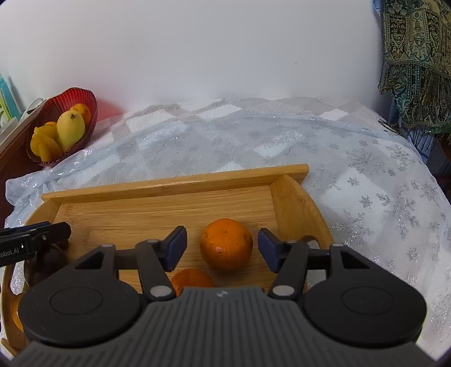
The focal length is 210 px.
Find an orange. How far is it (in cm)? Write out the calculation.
Position in the image: (226, 241)
Edge pixels: (200, 244), (252, 244)
Apparent size = 252 - 200 = 52 px
Real size ≈ 4.0 cm
Distance from the camera = focal length × real size / apparent size = 210 × 4.0 / 52 = 16.2 cm
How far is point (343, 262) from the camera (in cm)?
7.6
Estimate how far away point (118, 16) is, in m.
0.33
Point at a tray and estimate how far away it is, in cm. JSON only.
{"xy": [124, 214], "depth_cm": 22.1}
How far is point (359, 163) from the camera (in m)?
0.25
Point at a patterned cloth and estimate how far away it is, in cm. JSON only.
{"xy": [381, 203], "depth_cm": 19.7}
